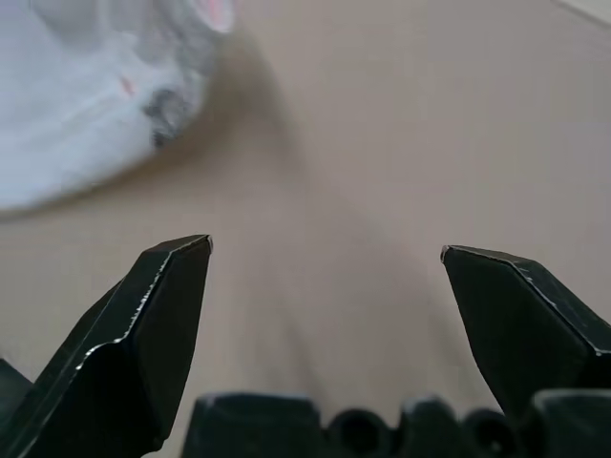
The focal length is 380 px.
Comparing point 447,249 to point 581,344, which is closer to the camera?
point 581,344

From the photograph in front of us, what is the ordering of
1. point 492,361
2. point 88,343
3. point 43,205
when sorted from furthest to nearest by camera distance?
point 43,205 → point 492,361 → point 88,343

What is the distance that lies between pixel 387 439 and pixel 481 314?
38 millimetres

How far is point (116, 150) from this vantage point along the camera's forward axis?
205mm

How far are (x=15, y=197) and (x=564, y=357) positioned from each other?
235mm

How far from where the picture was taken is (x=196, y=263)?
87 mm

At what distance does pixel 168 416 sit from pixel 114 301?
0.024 metres

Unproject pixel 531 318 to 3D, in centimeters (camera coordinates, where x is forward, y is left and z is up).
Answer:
(6.7, -4.1, -1.6)

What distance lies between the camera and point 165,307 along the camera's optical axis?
0.219 feet

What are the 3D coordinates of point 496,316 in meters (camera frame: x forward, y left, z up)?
(0.077, -0.040, -0.018)

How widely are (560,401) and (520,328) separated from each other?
0.76 inches

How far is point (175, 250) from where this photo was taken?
0.077 m

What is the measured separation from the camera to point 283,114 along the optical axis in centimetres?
23.6

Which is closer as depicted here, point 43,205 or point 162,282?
point 162,282

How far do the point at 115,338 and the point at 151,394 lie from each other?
0.012 m

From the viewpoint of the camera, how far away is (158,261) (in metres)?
0.071

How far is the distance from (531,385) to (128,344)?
0.228 feet

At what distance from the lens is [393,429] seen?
6.1cm

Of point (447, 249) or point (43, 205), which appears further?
point (43, 205)

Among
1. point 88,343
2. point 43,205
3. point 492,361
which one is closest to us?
point 88,343

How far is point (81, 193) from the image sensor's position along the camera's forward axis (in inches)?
8.16

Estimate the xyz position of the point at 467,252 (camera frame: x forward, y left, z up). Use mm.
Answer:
(90, -40, -6)

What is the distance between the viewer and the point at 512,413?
0.072 m
